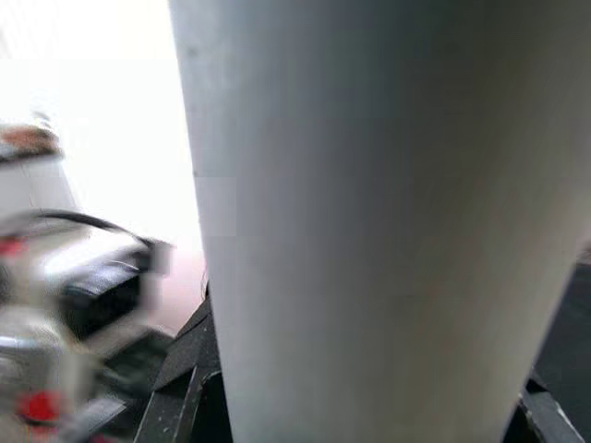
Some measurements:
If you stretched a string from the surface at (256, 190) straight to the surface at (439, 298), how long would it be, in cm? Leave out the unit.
2.8
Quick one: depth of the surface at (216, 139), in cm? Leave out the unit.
4.8
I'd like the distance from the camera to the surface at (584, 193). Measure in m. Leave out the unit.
0.047
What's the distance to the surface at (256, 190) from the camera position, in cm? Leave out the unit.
4.7
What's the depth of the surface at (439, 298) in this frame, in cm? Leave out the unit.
4.8
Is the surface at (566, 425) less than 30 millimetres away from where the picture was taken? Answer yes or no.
no
